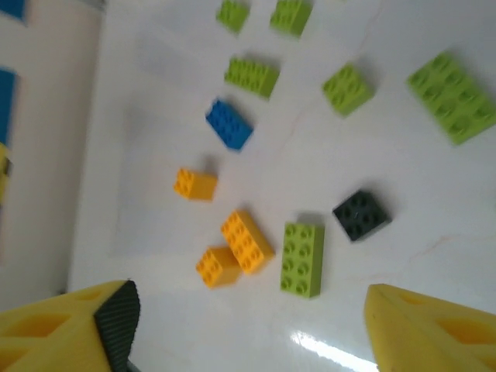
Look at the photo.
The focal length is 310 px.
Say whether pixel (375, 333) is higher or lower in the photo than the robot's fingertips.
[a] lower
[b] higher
a
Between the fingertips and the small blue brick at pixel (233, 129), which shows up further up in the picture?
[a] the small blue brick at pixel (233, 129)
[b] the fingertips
a
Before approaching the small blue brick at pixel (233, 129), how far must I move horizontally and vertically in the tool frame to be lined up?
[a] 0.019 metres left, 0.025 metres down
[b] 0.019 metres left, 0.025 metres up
a
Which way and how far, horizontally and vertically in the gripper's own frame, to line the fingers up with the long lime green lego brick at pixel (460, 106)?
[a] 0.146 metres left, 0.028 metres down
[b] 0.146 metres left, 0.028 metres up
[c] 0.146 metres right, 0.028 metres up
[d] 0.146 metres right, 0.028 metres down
c
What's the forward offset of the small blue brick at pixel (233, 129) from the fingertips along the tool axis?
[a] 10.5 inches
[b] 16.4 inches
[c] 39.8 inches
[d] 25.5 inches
a
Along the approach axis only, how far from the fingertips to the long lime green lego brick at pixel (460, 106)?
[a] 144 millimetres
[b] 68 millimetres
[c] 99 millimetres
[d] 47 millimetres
a
